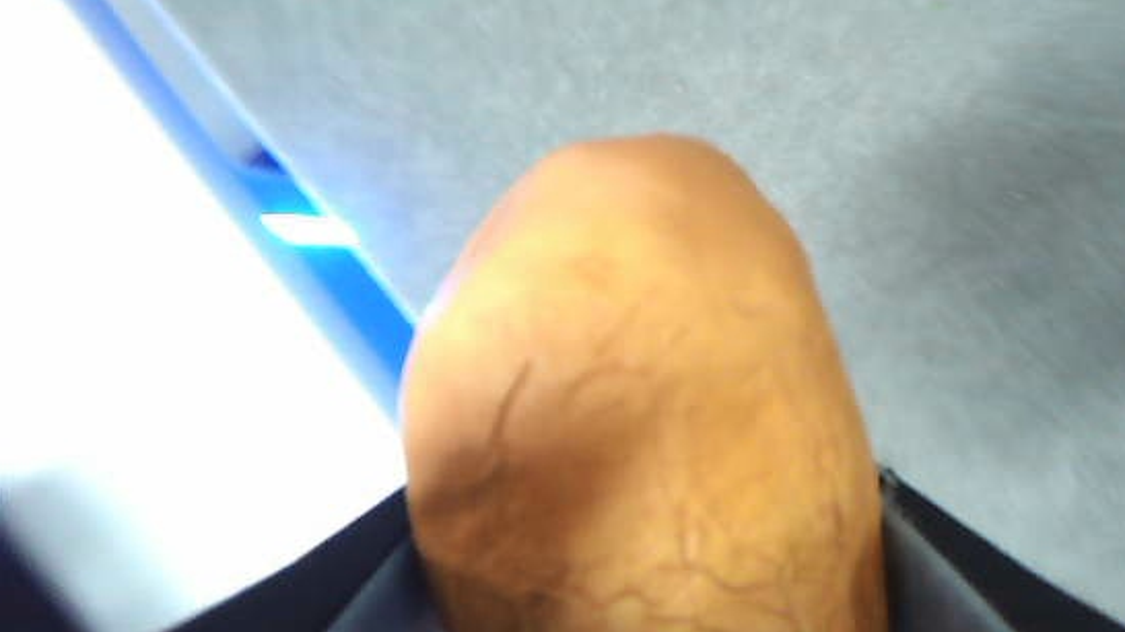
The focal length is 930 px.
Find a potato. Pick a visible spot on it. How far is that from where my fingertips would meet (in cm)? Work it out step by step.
Where the fingertips would meet: pixel (681, 526), depth: about 12.3 cm
Potato: pixel (645, 513), depth: about 8.8 cm
Forward = object depth - fingertip depth = 8.8 - 12.3 = -3.5 cm
Right of the fingertips: about -0.4 cm
Down from the fingertips: about -1.0 cm
Total distance = sqrt(forward^2 + right^2 + down^2) = sqrt((-3.5)^2 + (-0.4)^2 + (-1.0)^2) = 3.7 cm
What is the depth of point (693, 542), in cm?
8.8
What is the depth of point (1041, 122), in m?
0.254
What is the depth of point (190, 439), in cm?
29.8
